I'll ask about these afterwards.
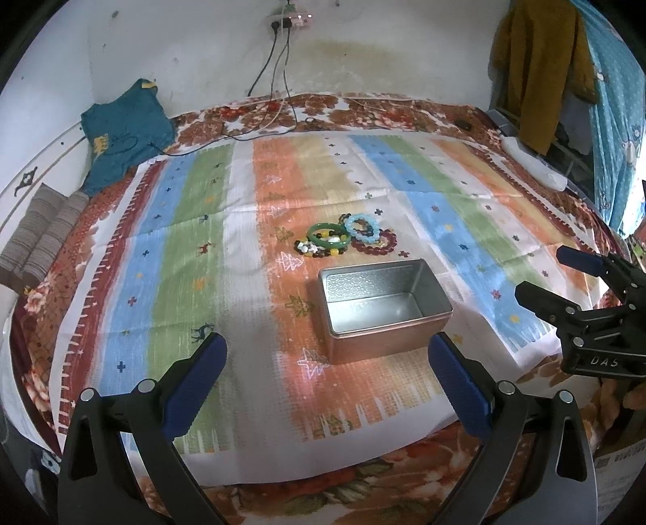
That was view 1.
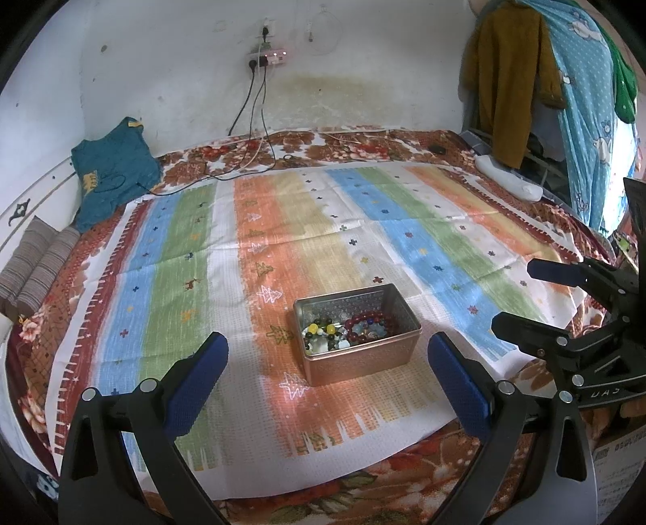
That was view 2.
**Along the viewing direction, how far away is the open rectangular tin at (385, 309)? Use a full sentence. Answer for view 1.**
From where the picture was taken, the open rectangular tin at (385, 309) is about 331 millimetres away.

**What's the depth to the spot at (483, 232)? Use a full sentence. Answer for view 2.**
The spot at (483, 232) has a depth from the camera of 591 millimetres.

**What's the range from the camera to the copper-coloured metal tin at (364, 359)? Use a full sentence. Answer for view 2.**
The copper-coloured metal tin at (364, 359) is at a depth of 268 millimetres.

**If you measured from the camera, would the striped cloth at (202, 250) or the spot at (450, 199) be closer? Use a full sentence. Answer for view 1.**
Comparing the striped cloth at (202, 250) and the spot at (450, 199), the smaller distance from the camera belongs to the striped cloth at (202, 250).

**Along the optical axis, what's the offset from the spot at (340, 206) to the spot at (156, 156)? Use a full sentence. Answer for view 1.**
Along the depth axis, the spot at (156, 156) lies beyond the spot at (340, 206) by 162 millimetres.

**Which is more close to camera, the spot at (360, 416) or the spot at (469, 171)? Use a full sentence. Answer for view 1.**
Of the spot at (360, 416) and the spot at (469, 171), nearest the camera position is the spot at (360, 416).

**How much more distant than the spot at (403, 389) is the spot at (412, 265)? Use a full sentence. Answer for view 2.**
Measured from the camera, the spot at (412, 265) sits behind the spot at (403, 389) by 199 millimetres.

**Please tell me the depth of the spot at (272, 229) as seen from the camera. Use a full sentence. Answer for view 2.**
By my estimate, the spot at (272, 229) is 550 millimetres from the camera.

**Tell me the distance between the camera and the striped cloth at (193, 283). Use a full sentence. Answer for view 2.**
By my estimate, the striped cloth at (193, 283) is 407 millimetres from the camera.

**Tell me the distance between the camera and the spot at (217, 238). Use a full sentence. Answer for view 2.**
The spot at (217, 238) appears at a camera distance of 514 millimetres.

